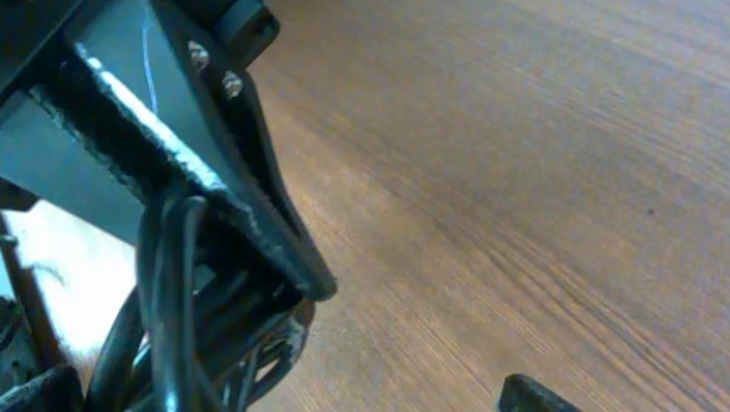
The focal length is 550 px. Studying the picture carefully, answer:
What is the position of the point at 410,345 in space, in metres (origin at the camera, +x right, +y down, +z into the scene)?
(0.031, 0.099, 0.400)

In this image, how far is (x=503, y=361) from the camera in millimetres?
383

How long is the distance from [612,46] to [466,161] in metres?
0.203

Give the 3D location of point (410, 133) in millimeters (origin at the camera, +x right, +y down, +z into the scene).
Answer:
(42, -70, 535)

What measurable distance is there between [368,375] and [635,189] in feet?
0.838

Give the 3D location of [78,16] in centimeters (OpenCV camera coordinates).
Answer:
(-6.0, -4.0, 10.8)

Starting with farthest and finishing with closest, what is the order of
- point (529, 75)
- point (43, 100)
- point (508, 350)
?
point (529, 75) > point (508, 350) > point (43, 100)

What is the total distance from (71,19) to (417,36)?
55.8cm

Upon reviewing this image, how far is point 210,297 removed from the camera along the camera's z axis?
11.9 centimetres

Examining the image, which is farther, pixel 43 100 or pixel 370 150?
pixel 370 150

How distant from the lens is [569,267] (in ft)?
1.382

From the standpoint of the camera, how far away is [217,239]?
122mm

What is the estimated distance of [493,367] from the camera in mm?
382

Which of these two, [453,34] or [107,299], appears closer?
[107,299]

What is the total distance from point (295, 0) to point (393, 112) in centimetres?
28.1

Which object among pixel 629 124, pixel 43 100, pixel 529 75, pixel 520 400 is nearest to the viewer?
pixel 520 400

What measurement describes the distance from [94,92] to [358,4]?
24.62 inches

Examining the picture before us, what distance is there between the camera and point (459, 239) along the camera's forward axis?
450 millimetres

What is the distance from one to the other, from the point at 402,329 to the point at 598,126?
0.256m

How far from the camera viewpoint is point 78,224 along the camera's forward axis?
52.7 centimetres

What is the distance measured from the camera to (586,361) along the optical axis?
0.376 metres

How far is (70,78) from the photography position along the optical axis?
0.116 m

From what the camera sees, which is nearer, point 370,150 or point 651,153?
point 651,153
